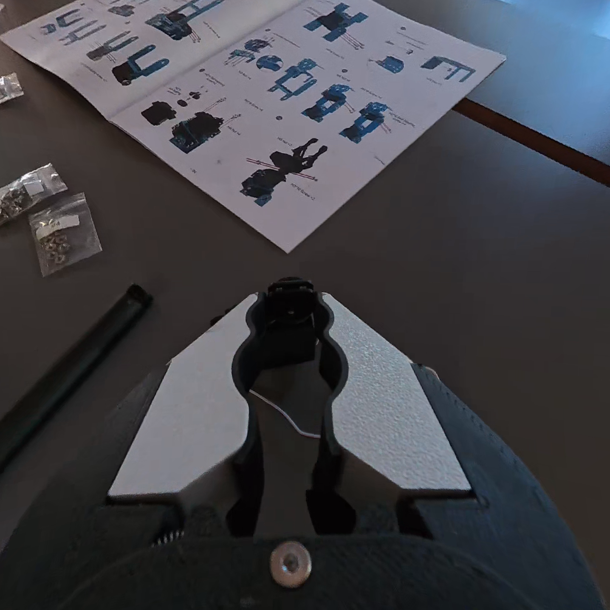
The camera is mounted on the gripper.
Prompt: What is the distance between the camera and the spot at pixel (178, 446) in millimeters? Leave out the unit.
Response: 70

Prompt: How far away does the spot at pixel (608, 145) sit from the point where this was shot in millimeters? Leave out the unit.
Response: 269

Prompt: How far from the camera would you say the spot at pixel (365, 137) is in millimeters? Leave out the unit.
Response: 278

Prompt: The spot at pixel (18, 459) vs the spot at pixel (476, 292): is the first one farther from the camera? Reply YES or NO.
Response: NO

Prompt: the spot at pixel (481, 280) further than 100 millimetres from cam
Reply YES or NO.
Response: YES

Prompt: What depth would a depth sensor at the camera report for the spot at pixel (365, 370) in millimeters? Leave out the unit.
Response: 93

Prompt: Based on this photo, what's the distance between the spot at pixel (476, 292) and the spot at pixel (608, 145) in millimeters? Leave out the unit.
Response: 176

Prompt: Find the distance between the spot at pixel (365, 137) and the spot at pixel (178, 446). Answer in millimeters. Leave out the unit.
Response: 273

